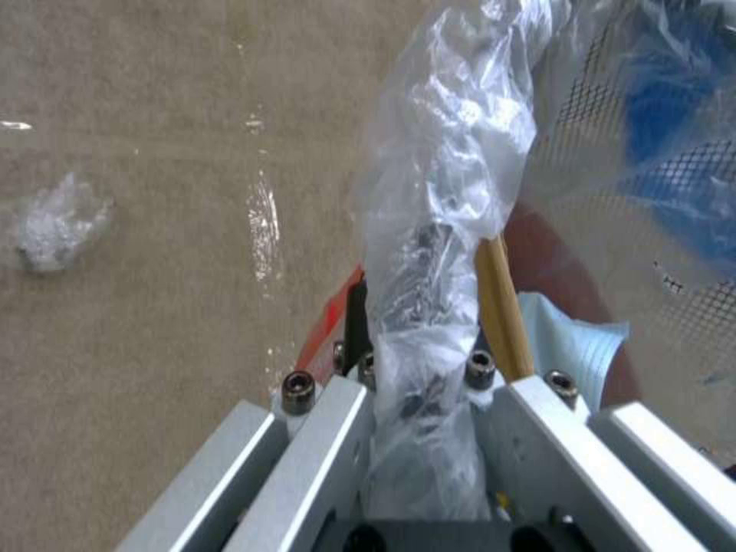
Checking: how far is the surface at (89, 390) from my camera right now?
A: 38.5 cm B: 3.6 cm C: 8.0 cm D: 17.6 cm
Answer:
A
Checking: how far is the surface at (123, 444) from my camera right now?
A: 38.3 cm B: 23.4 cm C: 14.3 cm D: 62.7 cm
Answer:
A
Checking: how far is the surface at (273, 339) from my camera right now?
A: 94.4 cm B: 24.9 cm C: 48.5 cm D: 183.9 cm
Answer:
C
